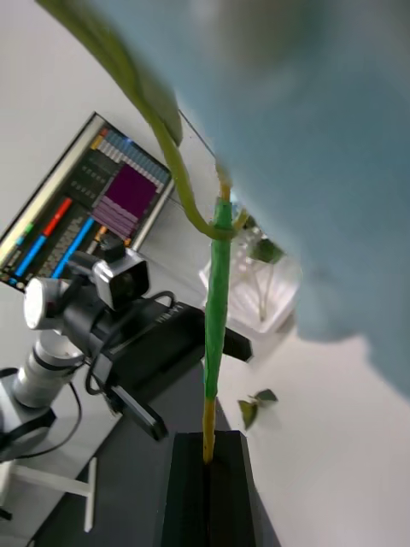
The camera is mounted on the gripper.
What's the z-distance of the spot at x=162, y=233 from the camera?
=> 7.7 ft
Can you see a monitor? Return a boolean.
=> True
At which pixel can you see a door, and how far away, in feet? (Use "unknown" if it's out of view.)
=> unknown
